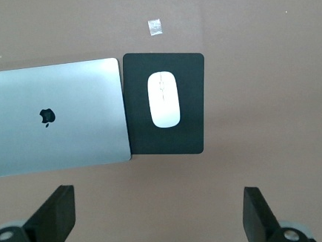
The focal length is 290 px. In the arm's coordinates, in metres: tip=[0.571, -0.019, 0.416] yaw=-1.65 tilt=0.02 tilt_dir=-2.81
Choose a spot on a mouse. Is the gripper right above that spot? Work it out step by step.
Mouse: at (164, 99)
Where the gripper would land: (170, 94)
Offset right in the image ~ -0.012 m
Offset up in the image ~ -0.009 m
Image right, in the arm's axes = (cos(yaw), sin(yaw)) = (cos(-1.65), sin(-1.65)) = (-0.079, -0.997)
Image up, in the arm's axes = (-sin(yaw), cos(yaw)) = (0.997, -0.079)
Move = offset right * image right + offset up * image up = -0.012 * (-0.079, -0.997) + (-0.009) * (0.997, -0.079) = (-0.008, 0.013) m
Goal = tip + move = (0.571, -0.019) + (-0.008, 0.013) = (0.563, -0.006) m
Length of the move = sqrt((-0.008)**2 + 0.013**2) = 0.015 m
Lined up (within 0.02 m)? 0.015 < 0.02, so yes
